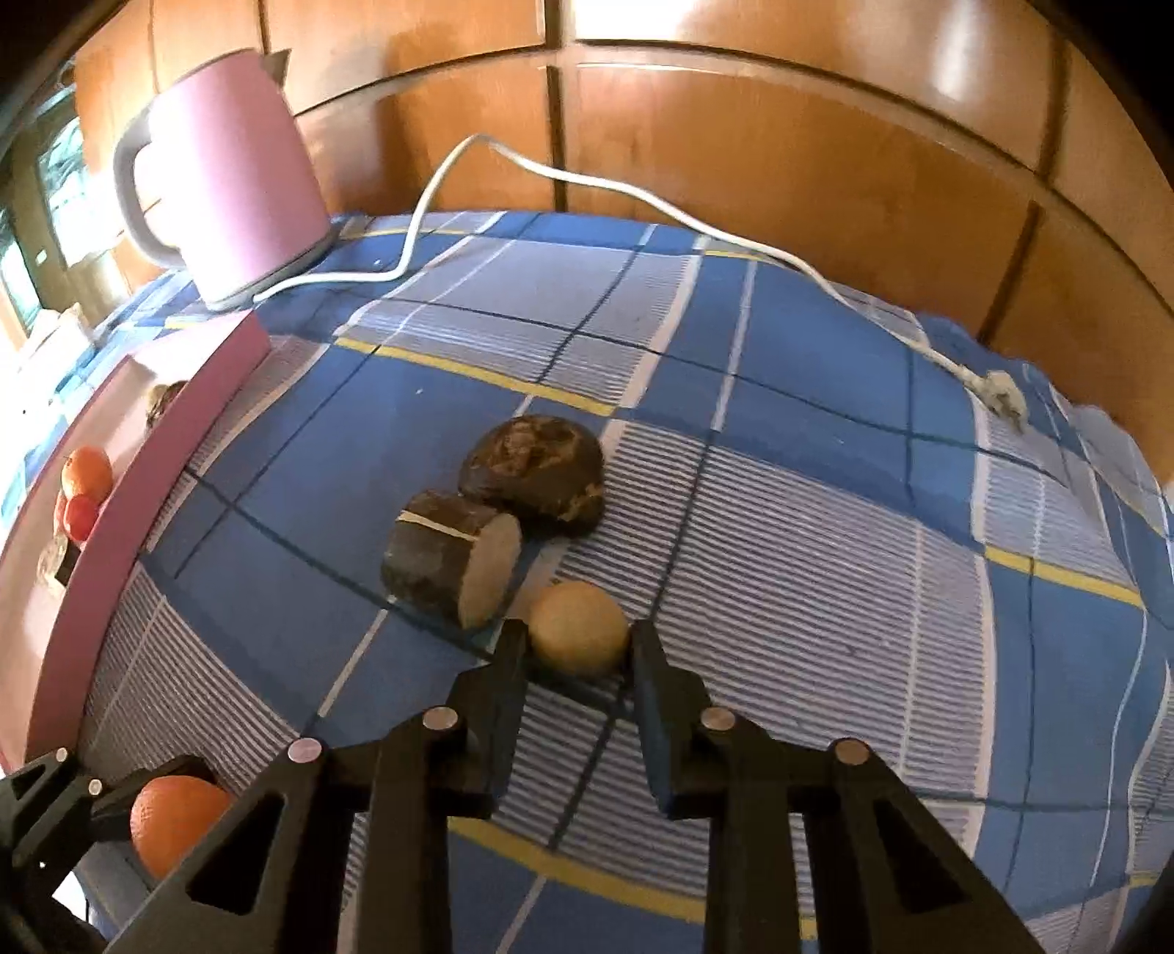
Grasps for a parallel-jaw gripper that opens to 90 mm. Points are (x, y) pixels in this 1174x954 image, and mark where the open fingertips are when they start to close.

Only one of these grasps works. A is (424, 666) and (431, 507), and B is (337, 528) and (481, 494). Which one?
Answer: A

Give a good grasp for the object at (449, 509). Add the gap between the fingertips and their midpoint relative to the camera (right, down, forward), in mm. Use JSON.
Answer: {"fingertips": [[357, 550], [586, 605]], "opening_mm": 76, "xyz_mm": [-35, 19, 130]}

